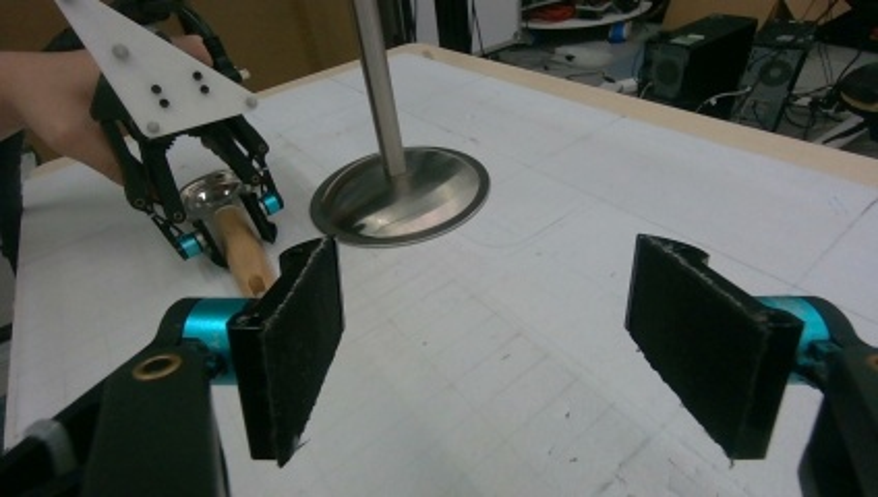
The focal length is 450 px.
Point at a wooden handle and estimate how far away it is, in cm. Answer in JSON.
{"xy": [251, 270], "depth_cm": 29.0}
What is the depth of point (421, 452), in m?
0.199
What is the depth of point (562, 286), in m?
0.266
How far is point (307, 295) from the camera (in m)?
0.084
